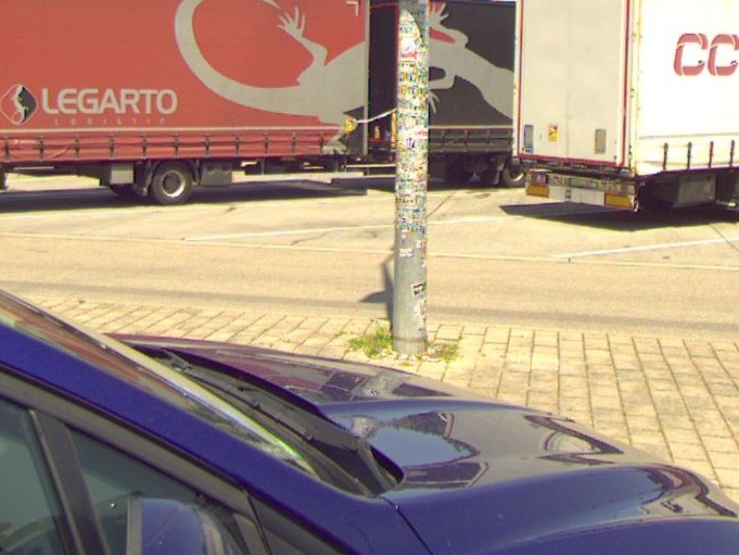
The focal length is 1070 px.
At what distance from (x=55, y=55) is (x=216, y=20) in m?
3.11

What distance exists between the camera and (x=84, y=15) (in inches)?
687

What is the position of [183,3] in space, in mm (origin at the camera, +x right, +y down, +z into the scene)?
(-3321, -4661, 18453)

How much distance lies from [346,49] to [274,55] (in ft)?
5.45

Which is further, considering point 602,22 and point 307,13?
point 307,13

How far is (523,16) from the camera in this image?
1753cm

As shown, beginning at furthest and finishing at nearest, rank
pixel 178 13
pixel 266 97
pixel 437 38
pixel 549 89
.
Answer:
1. pixel 437 38
2. pixel 266 97
3. pixel 178 13
4. pixel 549 89

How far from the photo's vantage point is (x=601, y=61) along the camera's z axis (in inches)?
643

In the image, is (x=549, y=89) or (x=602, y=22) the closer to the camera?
(x=602, y=22)

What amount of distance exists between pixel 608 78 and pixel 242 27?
679 centimetres

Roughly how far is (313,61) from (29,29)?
560 centimetres

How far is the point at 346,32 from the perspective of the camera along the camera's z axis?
67.3ft

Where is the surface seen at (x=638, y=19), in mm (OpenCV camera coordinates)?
(3970, -3702, 16000)

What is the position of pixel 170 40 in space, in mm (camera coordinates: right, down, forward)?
(-3533, -4003, 18396)

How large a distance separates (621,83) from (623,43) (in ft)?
1.81

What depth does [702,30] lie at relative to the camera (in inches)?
662

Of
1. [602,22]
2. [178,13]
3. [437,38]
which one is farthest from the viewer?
[437,38]

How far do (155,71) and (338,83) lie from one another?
3888 millimetres

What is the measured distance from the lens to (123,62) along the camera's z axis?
18.0 metres

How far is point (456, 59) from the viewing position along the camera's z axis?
22301 millimetres

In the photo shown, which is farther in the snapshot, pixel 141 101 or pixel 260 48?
pixel 260 48

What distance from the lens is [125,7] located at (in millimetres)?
17863

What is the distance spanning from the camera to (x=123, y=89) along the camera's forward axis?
18052 millimetres
